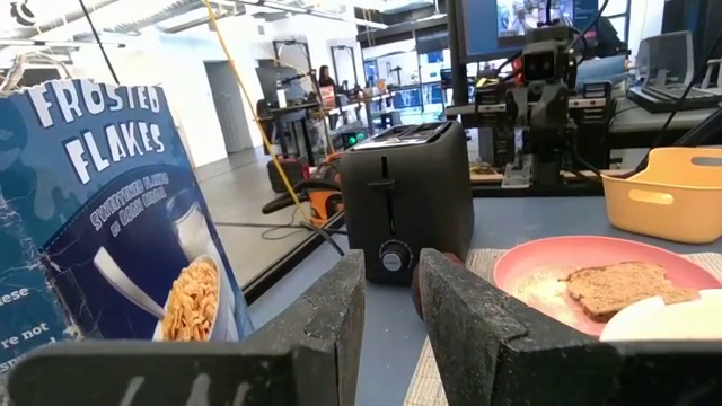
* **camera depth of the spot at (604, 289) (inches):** 14.4
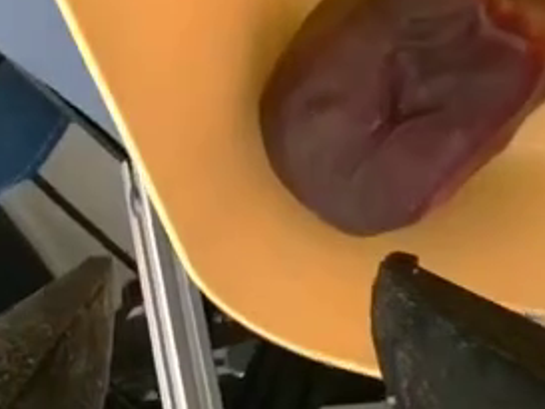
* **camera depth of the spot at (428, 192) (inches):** 6.9
